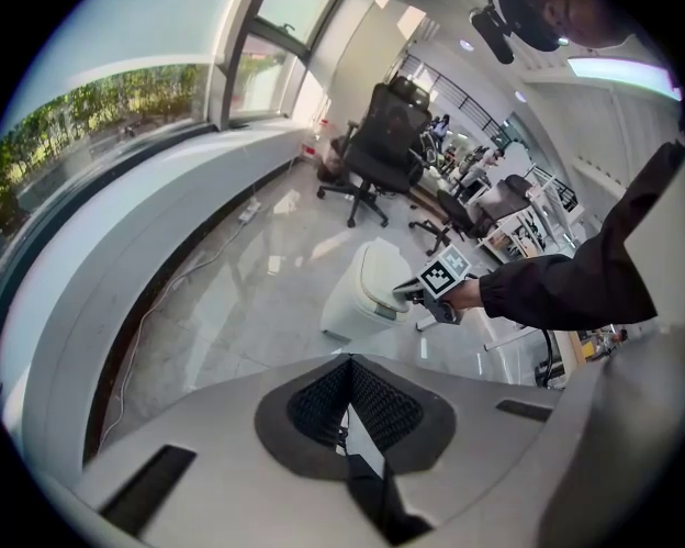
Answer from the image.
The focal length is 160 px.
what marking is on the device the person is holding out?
It has black and white square fiducial-style markers on it.
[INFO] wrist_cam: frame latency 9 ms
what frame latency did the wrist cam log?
9 ms
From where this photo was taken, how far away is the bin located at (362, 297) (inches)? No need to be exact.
The depth is 17 in.
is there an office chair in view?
yes, a black one
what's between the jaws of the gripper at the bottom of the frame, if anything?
nothing visibly gripped
